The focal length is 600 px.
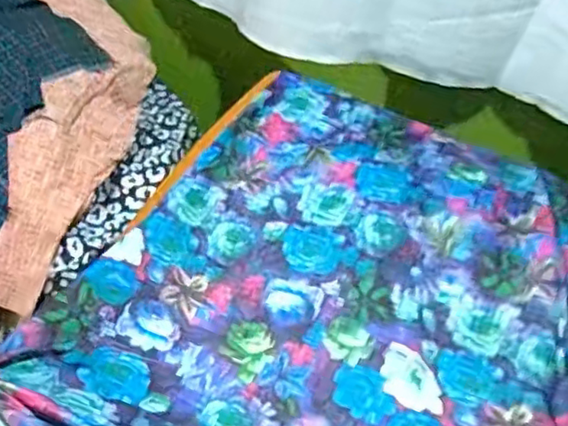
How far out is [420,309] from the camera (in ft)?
2.46

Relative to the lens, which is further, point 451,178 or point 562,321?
point 451,178

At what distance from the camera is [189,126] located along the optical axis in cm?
115.9

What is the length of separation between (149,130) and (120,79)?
0.10m

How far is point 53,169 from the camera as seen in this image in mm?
890

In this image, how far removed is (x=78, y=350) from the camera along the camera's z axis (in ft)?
1.94

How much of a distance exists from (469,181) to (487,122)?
16.78 inches

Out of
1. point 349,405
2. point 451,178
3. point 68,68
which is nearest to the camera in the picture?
point 349,405

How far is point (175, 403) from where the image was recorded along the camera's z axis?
613 millimetres

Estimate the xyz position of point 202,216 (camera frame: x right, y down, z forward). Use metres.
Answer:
(-0.109, 0.007, 0.777)

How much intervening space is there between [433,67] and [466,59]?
5.6 cm

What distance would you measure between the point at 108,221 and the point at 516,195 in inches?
22.96

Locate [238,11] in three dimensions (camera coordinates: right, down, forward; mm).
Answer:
(-107, -386, 1298)

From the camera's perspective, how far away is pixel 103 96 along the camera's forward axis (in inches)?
42.28

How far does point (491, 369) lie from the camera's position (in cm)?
70.9

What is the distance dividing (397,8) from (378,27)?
43 millimetres

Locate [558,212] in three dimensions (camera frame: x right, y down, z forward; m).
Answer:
(0.342, 0.012, 0.882)

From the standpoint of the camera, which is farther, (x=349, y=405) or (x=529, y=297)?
(x=529, y=297)

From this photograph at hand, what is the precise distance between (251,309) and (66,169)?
1.297ft

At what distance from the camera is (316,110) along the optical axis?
3.155 feet

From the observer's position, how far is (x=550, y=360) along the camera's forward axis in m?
0.71

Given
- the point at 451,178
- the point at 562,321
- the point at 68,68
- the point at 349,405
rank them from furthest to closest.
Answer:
the point at 68,68 > the point at 451,178 > the point at 562,321 > the point at 349,405
